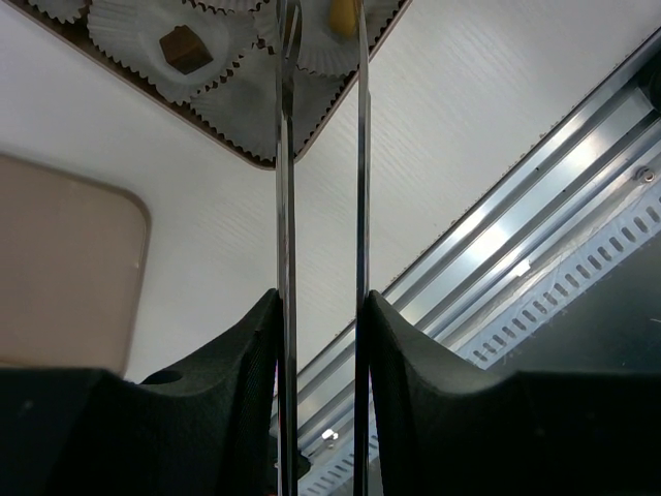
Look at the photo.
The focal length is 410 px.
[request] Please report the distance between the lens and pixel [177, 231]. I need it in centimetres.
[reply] About 29.4 cm.
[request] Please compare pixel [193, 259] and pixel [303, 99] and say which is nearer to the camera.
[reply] Pixel [303, 99].
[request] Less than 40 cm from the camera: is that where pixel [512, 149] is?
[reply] Yes.
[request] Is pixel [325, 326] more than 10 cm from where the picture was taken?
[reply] Yes.
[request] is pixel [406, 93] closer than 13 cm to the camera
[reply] No.
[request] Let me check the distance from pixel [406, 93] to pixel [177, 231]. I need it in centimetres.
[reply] About 18.7 cm.
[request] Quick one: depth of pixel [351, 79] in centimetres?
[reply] About 23.1 cm.
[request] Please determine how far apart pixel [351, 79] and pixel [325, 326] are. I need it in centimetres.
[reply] About 19.4 cm.
